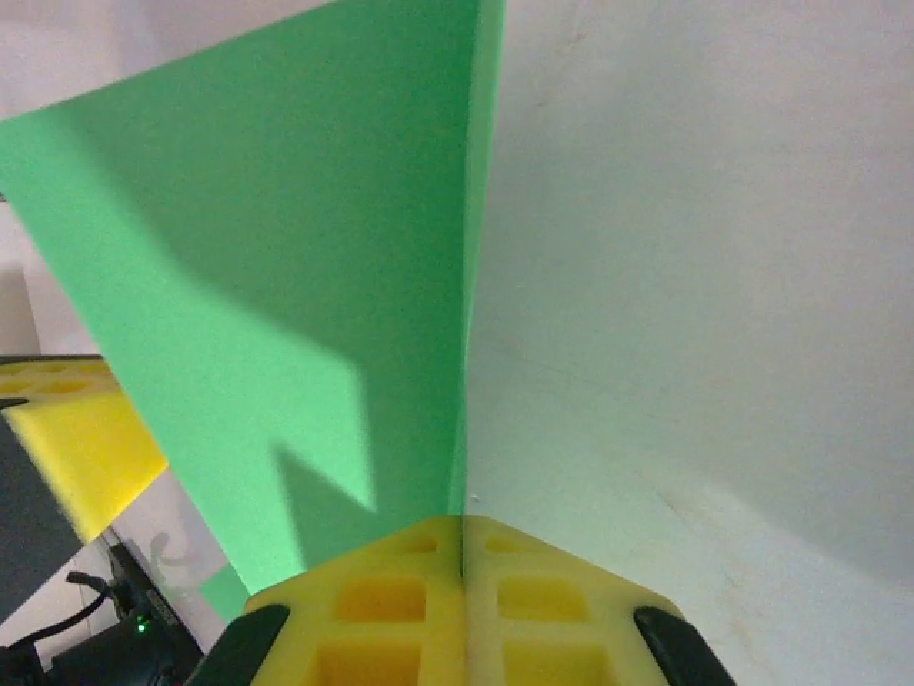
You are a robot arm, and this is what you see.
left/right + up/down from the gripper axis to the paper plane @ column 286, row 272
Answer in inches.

left: 1.2, then up: 1.5

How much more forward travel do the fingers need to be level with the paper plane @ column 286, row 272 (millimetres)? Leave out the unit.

26

